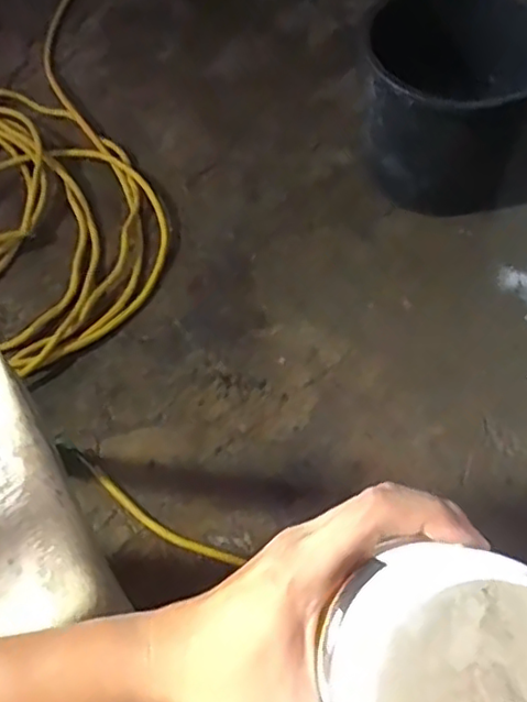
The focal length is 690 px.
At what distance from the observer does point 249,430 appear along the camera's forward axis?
871 mm

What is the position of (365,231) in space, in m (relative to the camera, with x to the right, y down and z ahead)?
(0.152, -0.176, 1.017)

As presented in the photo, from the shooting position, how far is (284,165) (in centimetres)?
108.7

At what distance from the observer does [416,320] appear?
0.926 metres

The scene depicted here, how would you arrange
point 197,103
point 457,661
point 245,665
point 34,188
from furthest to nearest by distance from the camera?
point 197,103 > point 34,188 > point 457,661 > point 245,665

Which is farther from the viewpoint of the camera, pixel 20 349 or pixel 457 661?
pixel 20 349

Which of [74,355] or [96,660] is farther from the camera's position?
[74,355]

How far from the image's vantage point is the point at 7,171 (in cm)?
106.9

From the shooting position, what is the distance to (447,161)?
3.111ft

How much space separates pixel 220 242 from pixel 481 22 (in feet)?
1.538

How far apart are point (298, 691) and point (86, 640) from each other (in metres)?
0.104

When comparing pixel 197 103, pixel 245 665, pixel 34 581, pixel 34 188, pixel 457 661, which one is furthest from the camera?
pixel 197 103

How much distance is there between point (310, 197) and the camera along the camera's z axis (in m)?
1.054

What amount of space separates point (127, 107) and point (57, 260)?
321mm

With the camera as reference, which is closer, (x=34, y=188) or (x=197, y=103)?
(x=34, y=188)

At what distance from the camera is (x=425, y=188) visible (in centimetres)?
99.2

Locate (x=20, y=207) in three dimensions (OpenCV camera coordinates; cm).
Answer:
(-37.0, -21.8, 106.8)

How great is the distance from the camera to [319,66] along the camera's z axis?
1169 mm

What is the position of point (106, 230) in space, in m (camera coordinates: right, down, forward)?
(-0.230, -0.176, 1.021)

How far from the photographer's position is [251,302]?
96.2cm

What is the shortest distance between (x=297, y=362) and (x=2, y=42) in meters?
0.801

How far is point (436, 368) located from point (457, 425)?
0.269 feet

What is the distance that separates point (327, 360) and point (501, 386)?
0.225m
